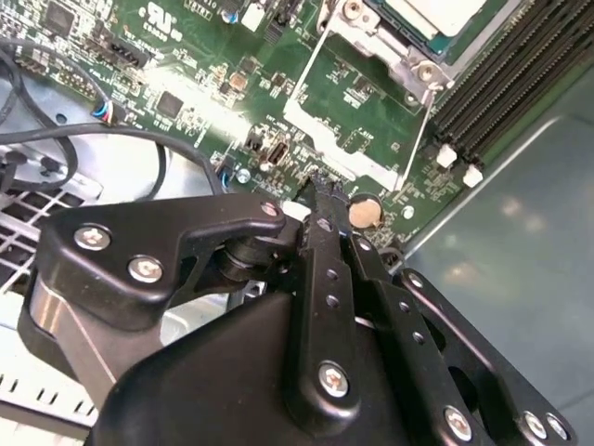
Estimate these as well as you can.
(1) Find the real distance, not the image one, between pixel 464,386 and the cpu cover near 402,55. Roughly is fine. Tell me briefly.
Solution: Looks like 143 millimeters.
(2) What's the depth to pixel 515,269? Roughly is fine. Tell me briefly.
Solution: Maybe 165 millimeters.
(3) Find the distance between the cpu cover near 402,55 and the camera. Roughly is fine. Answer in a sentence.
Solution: The camera is 171 millimeters from the cpu cover near 402,55.
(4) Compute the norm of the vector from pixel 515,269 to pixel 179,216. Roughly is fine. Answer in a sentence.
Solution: I get 150 millimeters.
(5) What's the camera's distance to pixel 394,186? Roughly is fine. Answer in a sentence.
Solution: Pixel 394,186 sits about 211 millimeters away.
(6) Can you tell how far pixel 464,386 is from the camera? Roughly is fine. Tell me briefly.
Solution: Looks like 94 millimeters.
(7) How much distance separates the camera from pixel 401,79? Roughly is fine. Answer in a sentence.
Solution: The depth is 180 millimeters.
